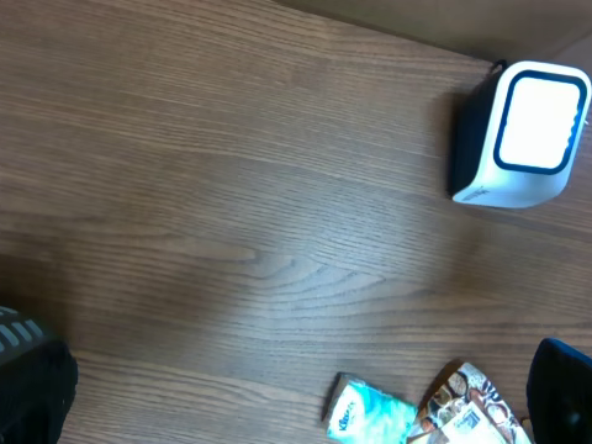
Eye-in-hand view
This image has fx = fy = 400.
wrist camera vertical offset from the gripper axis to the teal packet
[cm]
24.3 centimeters down
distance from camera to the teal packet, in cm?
around 35.8 centimeters
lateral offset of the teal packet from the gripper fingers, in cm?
8.1 centimeters right
